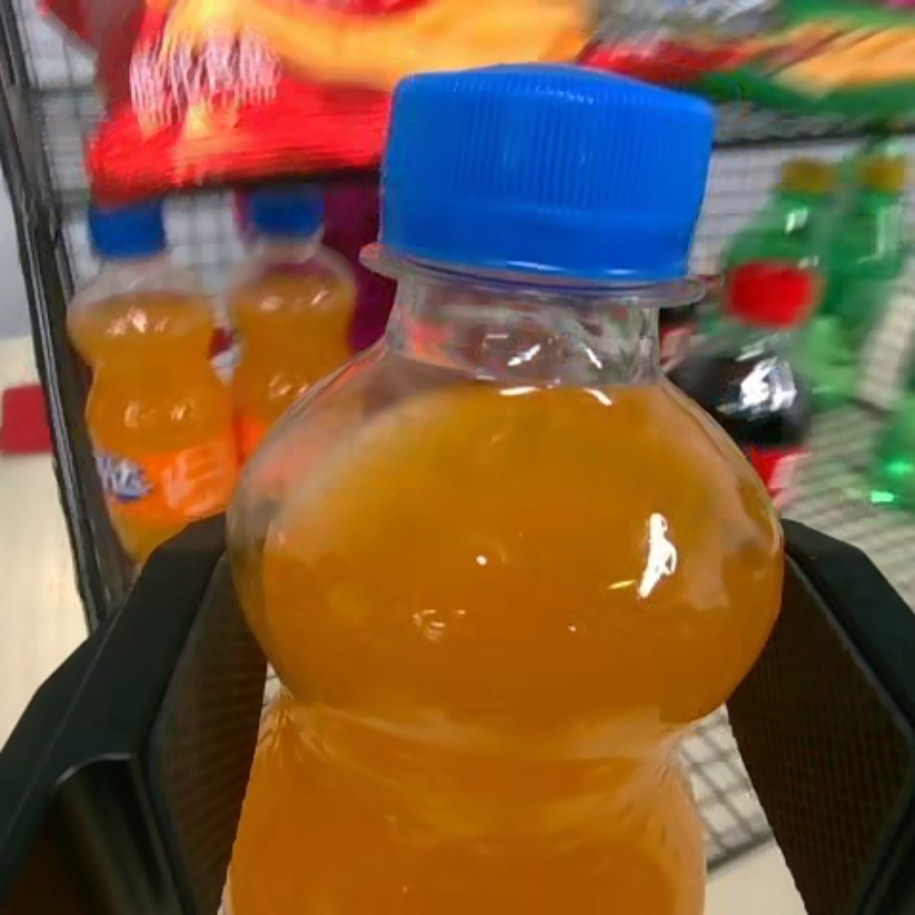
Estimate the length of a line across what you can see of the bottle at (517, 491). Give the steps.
Physical size ≈ 5.3 cm
Endpoints: (237, 490), (765, 492)
Size in pixels = √((765 - 237)² + (492 - 490)²) = 528 px
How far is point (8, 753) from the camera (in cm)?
6.0
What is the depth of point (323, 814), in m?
0.081
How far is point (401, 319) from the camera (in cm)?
7.4
